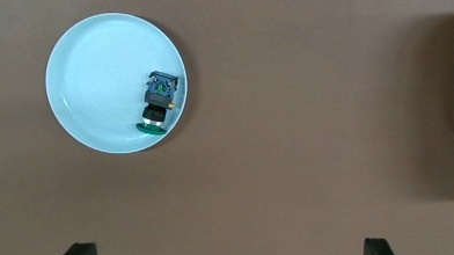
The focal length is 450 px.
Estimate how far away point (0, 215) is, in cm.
62.5
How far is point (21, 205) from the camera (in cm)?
62.3
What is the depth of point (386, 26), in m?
0.588
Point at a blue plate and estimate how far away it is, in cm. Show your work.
Pixel: (85, 96)
Edges: (45, 83), (187, 83)
Size in the image = 187 - 45 = 142 px
Real size ≈ 18.5 cm
Distance from the camera = focal length × real size / size in the image = 450 × 18.5 / 142 = 58.6 cm
